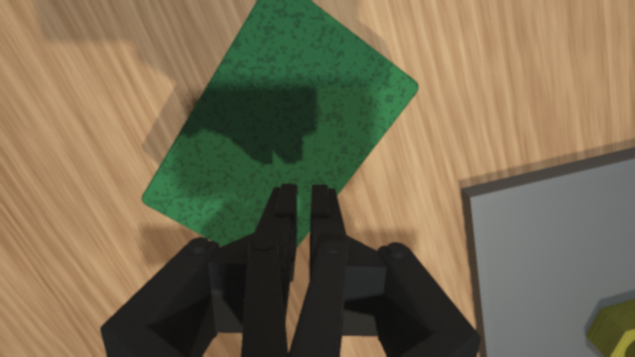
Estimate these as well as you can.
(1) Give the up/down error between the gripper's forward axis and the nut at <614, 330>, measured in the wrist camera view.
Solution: 113 mm down
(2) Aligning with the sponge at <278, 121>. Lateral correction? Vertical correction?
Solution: 12 mm left, 22 mm up
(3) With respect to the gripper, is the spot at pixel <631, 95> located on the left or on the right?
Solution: Right
